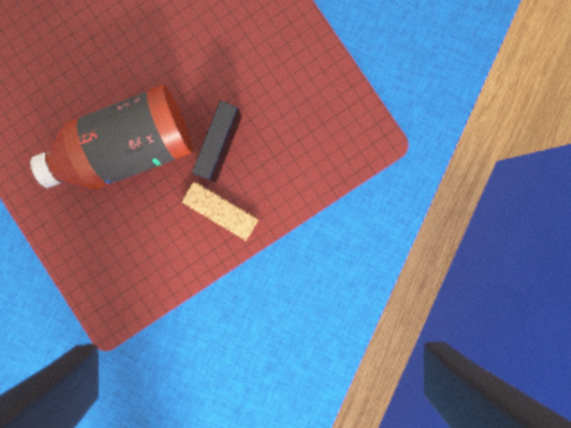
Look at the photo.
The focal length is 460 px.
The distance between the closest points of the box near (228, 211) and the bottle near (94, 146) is 3cm.
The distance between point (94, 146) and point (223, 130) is 11cm.
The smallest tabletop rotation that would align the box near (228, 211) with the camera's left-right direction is 31 deg.
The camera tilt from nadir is 0 deg.
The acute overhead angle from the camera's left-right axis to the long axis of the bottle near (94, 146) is 21 deg.
